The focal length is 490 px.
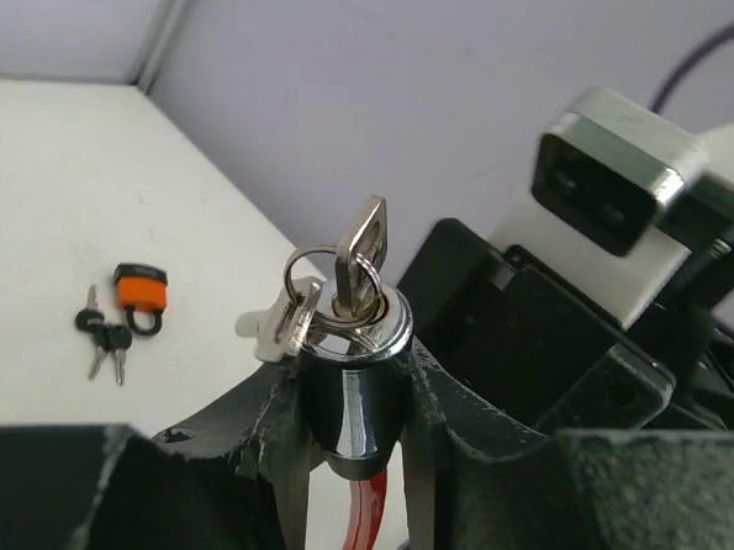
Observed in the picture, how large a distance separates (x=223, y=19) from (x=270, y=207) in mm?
269

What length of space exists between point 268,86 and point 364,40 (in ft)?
0.51

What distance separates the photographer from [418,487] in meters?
0.08

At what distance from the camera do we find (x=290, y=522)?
0.08m

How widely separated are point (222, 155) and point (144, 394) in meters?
0.45

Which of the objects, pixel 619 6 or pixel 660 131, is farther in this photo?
pixel 619 6

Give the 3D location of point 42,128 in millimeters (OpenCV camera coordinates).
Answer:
(-359, -162, 528)

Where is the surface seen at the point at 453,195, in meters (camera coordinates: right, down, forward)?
(0.112, -0.103, 0.631)

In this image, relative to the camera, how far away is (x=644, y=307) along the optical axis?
0.17 m

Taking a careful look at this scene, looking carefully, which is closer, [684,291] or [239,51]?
[684,291]

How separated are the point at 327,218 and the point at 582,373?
0.58 metres

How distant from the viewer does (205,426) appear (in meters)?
0.08

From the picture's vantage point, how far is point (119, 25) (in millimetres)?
652

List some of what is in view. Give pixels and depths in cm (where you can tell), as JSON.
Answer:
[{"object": "orange padlock", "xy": [140, 286], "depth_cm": 44.1}, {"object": "flat silver key", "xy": [360, 248], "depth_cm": 9.8}, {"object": "split ring", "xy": [310, 273]}, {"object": "lock barrel", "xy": [348, 401], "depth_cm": 10.4}]

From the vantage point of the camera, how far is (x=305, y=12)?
63.3 cm

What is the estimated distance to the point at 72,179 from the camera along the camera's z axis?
506mm

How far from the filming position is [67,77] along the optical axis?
0.63 meters

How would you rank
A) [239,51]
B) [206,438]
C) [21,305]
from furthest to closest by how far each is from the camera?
[239,51] → [21,305] → [206,438]
